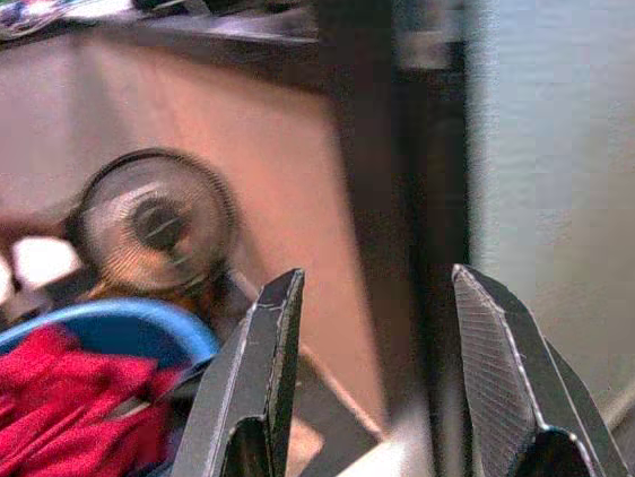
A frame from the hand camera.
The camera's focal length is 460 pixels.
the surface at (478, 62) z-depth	25.7 cm
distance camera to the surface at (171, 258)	94.9 cm
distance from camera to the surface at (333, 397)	105.1 cm
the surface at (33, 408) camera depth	38.6 cm
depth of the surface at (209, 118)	89.2 cm
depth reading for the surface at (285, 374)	8.0 cm
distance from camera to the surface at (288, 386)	8.4 cm
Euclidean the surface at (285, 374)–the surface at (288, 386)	0.6 cm
